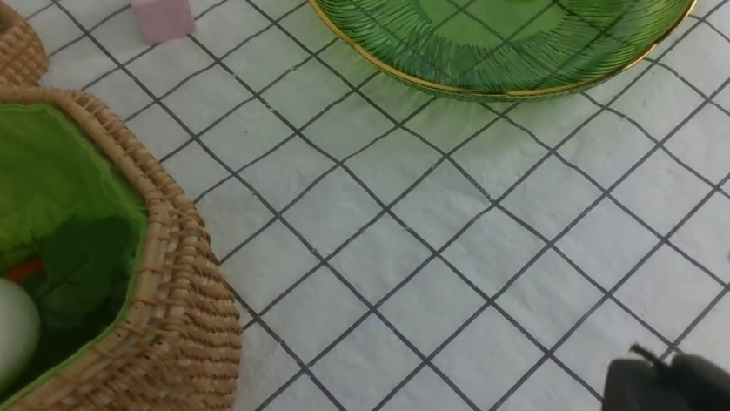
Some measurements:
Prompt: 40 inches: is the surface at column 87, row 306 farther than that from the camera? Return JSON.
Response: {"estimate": false}

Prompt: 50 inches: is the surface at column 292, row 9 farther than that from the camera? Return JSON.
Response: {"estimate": false}

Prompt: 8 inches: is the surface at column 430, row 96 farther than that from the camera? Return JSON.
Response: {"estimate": true}

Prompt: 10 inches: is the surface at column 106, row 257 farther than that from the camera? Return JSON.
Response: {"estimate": true}

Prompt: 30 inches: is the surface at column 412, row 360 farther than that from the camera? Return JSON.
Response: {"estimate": false}

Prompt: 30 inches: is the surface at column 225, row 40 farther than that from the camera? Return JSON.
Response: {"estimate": false}

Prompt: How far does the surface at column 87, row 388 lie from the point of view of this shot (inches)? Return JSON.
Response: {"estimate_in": 10.5}

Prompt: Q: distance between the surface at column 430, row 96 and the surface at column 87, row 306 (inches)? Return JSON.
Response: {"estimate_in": 9.7}

